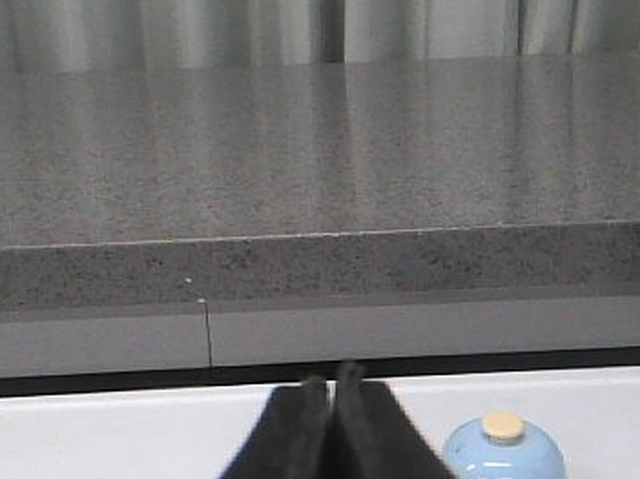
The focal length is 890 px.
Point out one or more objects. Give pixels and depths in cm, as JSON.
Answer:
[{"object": "bell", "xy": [505, 474], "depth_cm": 40.6}]

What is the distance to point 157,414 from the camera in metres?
0.523

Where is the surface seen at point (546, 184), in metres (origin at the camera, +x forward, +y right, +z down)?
(0.586, 0.148, -0.036)

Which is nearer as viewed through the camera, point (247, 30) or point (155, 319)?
point (155, 319)

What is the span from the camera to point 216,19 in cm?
109.8

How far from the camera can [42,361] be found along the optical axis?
548 millimetres

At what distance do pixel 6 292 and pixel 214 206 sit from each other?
0.135m

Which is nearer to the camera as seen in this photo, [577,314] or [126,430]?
[126,430]

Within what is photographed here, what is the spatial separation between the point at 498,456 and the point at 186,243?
0.696ft

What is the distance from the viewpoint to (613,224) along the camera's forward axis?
1.674 ft

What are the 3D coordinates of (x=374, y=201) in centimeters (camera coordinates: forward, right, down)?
(57.0, 3.5, -2.4)

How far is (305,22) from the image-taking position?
3.556ft

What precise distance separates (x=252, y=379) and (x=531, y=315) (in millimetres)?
177

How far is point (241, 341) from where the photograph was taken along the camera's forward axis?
1.797ft

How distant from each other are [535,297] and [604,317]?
50 millimetres

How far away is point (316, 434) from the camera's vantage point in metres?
0.105

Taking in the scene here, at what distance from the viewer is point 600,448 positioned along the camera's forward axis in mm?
470
